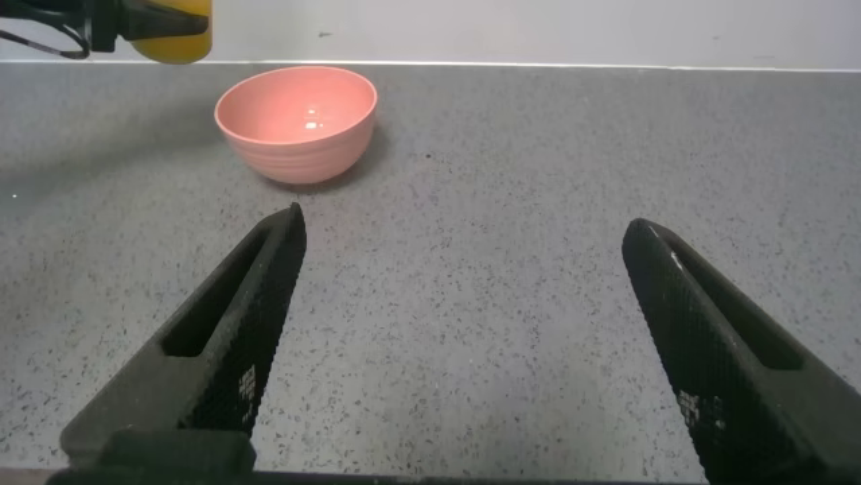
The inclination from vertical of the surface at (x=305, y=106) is 31°.
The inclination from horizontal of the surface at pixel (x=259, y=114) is 65°.
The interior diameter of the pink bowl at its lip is 130 mm.
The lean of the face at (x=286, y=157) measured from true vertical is 13°.
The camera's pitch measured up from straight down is 45°.
